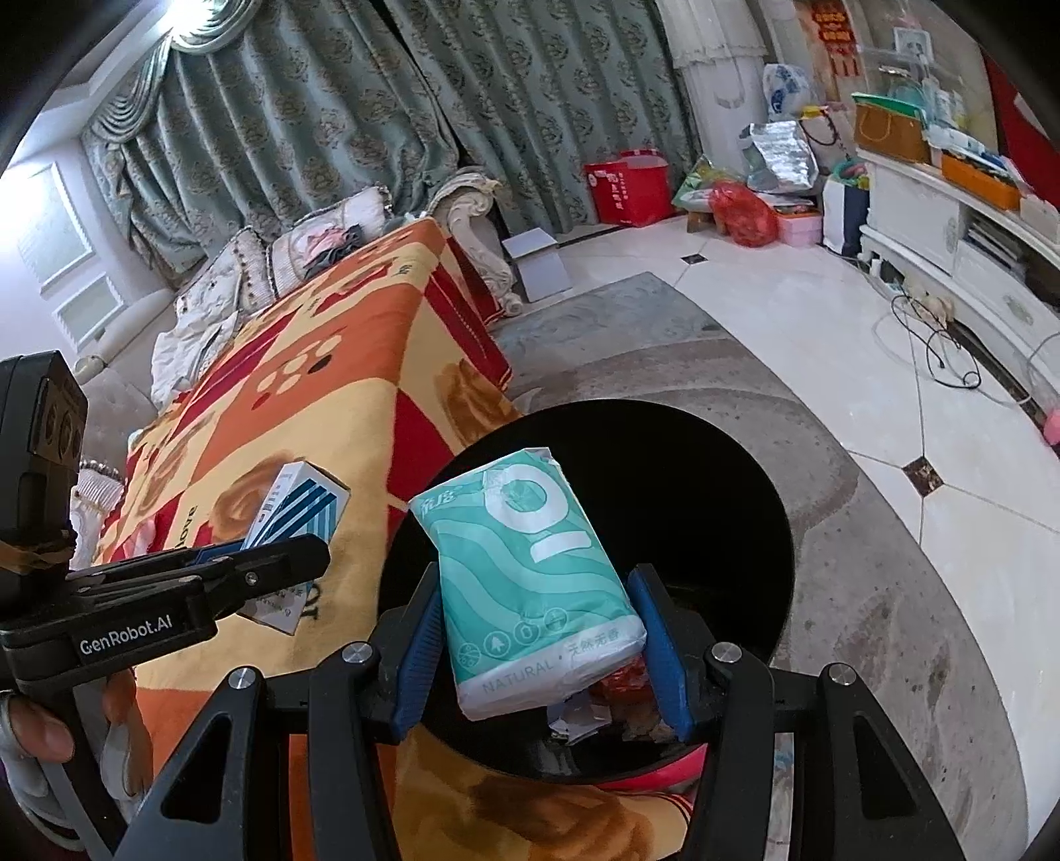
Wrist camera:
Q1. Measure the width of the teal tissue pack from the image. Use mm. Reply in plain English.
A1. It's about 48 mm across.

Q2. What depth would a depth sensor at the camera report for the black bin? Use mm. Reply in plain English.
A2. I'd say 170 mm.

Q3. Report the depth value at the teal tissue pack. Use mm. Reply in plain English.
A3. Depth: 101 mm.

